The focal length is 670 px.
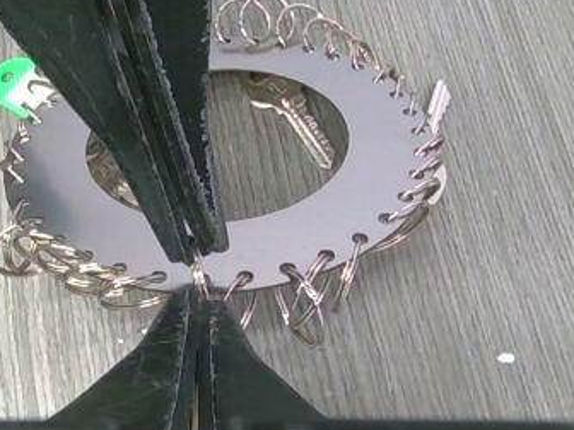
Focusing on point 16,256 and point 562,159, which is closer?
point 16,256

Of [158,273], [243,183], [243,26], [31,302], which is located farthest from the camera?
[243,26]

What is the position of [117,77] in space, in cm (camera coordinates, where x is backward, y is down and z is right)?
(-12.1, -2.5, -3.1)

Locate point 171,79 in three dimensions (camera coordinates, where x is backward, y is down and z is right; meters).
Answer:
(-0.127, -0.026, -0.022)

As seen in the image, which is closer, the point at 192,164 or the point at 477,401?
the point at 192,164

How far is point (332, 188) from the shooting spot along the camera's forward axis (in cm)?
20.2

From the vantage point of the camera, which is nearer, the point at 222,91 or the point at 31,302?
the point at 31,302

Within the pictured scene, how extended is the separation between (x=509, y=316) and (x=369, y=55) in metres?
0.106

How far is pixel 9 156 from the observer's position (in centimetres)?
20.0

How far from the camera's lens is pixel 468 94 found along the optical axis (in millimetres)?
274

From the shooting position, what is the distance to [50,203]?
190 mm

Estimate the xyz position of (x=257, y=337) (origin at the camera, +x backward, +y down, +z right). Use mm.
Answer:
(-235, 43, -11)

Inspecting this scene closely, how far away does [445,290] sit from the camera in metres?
0.246

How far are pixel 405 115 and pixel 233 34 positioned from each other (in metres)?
0.085

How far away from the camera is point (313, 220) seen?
0.193 m

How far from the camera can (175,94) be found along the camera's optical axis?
129mm

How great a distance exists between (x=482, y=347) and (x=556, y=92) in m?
0.107

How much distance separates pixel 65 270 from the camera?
18.1cm

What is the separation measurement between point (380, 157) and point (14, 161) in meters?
0.112

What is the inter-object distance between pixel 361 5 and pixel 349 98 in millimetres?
72

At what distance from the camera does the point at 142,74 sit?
12.4 centimetres

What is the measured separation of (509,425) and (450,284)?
0.217 metres

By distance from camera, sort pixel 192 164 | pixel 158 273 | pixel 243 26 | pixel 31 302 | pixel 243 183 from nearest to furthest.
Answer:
pixel 192 164 < pixel 158 273 < pixel 31 302 < pixel 243 183 < pixel 243 26
